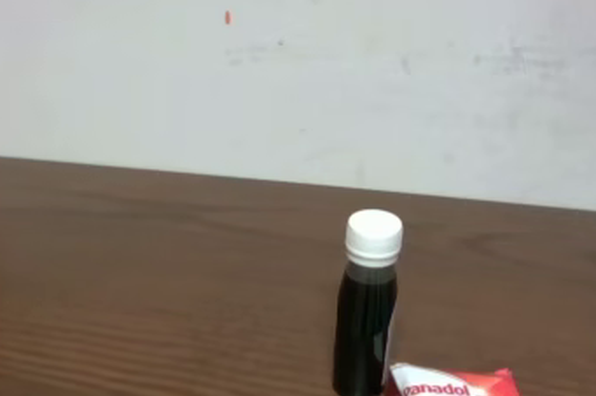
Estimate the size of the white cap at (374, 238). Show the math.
True span ≈ 3.1 cm
Edge pixels: (374, 210), (374, 266)
Apparent span = 266 - 210 = 56 px
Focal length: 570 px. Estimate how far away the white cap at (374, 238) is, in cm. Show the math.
Depth = focal length * true span / apparent span = 570 * 3.1 / 56 = 31.6 cm
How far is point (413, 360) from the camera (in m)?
0.381
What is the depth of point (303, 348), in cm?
39.0
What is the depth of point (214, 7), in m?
0.548
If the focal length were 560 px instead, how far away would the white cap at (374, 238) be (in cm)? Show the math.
Depth = focal length * true span / apparent span = 560 * 3.1 / 56 = 31.0 cm
